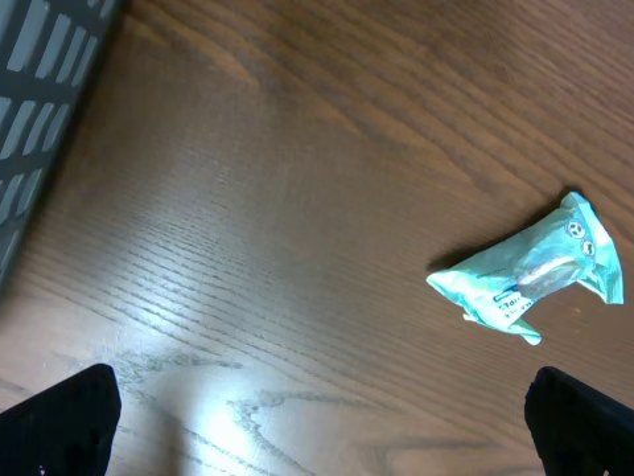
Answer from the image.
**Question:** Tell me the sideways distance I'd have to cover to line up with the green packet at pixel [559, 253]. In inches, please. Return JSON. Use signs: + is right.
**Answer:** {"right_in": 6}

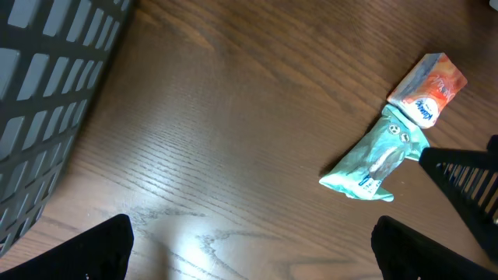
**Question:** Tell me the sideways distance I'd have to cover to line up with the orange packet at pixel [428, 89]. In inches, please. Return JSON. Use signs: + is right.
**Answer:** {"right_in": 8}

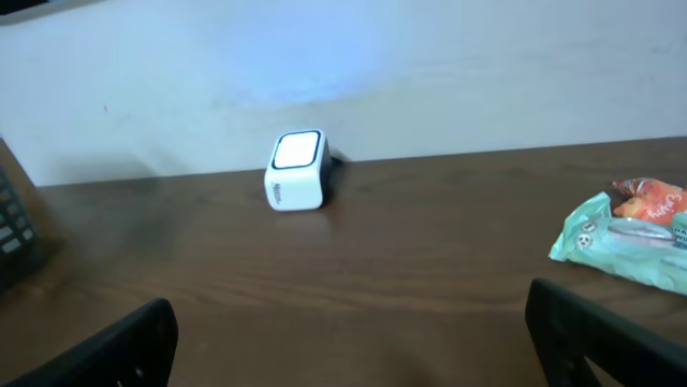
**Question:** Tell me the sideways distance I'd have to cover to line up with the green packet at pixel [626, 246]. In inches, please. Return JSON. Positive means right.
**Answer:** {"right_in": 10}

